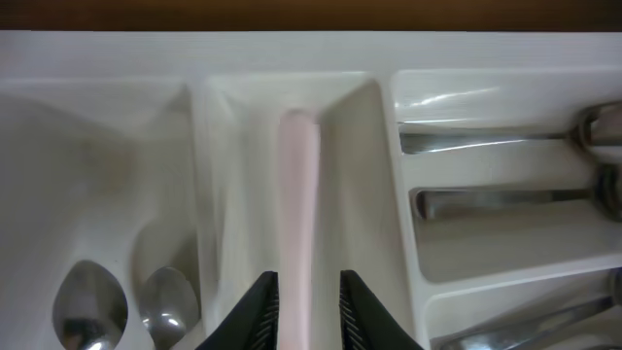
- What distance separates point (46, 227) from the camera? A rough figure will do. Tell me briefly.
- I'd say 14 centimetres.
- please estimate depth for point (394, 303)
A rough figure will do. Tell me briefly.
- Close to 14 centimetres.
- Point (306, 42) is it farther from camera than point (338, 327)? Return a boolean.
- false
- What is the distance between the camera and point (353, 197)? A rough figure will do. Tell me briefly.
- Roughly 16 centimetres from the viewpoint.
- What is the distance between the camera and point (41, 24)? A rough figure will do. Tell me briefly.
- Looks like 18 centimetres.
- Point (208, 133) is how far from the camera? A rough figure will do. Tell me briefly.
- It's 14 centimetres away.
